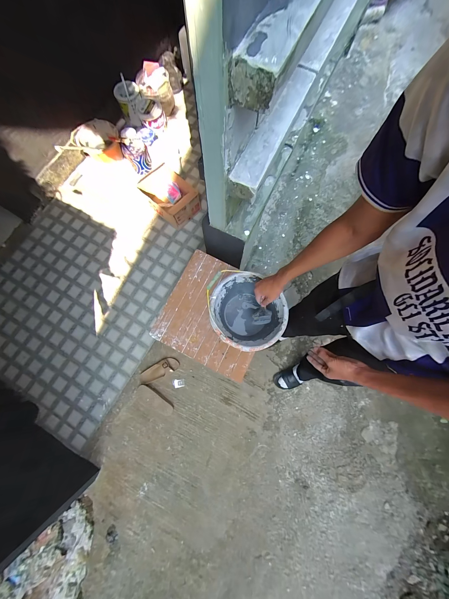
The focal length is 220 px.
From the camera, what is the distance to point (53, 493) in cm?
101.1

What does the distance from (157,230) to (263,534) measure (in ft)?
6.368

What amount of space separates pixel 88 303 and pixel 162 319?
789 mm

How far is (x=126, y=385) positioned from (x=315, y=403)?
116.0cm

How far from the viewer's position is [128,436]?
127.6 cm

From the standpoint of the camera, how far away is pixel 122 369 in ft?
4.420

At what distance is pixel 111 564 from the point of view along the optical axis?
47.00 inches

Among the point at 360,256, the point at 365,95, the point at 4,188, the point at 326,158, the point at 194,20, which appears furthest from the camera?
the point at 365,95

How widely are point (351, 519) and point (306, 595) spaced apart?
0.437 metres

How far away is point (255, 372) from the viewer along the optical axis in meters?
1.362

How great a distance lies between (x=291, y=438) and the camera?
50.34 inches

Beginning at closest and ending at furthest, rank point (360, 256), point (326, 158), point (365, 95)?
point (360, 256)
point (326, 158)
point (365, 95)

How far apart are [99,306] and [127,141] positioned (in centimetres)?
112.4

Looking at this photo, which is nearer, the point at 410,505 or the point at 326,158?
the point at 410,505

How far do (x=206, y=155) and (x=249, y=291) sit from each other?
1.788ft

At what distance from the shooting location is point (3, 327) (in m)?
1.389

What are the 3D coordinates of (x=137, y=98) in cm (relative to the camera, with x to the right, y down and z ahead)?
(-61.7, -142.1, 153.3)

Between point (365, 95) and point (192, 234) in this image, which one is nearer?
point (192, 234)

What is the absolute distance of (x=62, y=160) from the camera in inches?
59.47

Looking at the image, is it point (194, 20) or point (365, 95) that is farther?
point (365, 95)

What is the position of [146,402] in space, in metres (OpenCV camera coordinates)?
(-0.461, 0.607, 1.274)

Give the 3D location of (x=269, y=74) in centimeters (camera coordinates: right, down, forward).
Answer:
(8.0, -39.6, 38.3)

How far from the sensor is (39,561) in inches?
48.80
